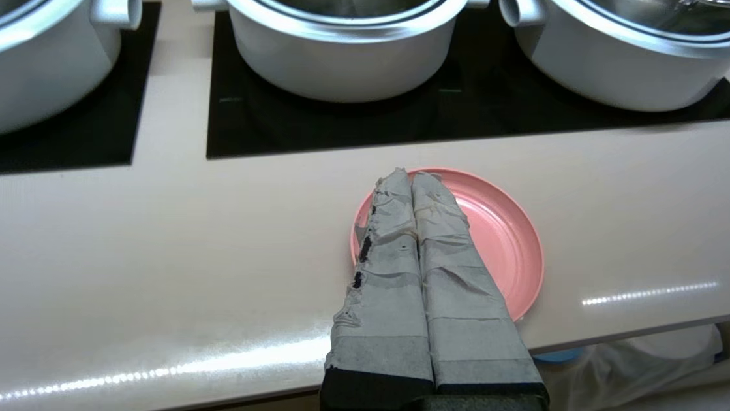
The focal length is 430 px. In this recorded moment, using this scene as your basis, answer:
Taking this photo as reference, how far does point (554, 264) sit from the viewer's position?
0.448 meters

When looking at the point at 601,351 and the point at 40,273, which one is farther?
the point at 601,351

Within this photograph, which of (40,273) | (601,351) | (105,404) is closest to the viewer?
(105,404)

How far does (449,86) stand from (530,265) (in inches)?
11.64

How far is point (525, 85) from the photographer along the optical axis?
62.0cm

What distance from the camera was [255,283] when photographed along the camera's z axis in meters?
0.411

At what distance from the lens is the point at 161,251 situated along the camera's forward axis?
424 millimetres

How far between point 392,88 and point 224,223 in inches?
10.44

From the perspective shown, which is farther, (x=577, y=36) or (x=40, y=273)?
(x=577, y=36)

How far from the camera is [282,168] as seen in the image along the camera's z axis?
49.4 cm

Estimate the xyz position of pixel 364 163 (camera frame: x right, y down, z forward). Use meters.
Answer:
(-0.001, -0.050, 0.510)

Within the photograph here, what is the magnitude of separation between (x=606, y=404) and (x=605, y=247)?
0.649m

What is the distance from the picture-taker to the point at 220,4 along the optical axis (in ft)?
1.750

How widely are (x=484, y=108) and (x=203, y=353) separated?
458 mm

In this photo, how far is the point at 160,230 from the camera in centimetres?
43.6

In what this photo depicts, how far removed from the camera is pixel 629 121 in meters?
0.597

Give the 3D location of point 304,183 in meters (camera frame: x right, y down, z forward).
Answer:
(-0.069, -0.025, 0.486)

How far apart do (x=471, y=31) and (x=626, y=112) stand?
0.877 feet

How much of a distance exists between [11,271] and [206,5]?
36.6 cm

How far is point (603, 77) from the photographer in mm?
561

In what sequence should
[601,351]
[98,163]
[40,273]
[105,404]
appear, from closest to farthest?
1. [105,404]
2. [40,273]
3. [98,163]
4. [601,351]

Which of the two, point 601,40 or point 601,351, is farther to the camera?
point 601,351

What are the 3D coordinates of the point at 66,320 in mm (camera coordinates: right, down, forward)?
(-267, 103, 378)
